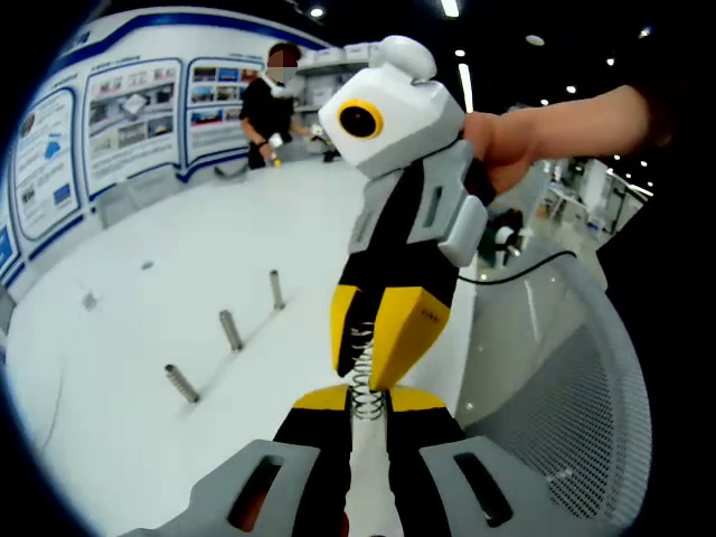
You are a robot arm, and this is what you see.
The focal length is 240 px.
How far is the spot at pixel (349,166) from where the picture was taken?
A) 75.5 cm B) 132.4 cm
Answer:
B)
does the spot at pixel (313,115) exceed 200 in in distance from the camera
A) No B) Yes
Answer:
A)
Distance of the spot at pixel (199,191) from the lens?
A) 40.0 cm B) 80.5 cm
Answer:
B)
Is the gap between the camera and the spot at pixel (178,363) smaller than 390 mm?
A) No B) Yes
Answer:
B)
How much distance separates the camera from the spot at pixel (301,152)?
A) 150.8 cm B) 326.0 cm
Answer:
A)
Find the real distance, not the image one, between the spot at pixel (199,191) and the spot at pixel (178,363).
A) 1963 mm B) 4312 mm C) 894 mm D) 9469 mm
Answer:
C)
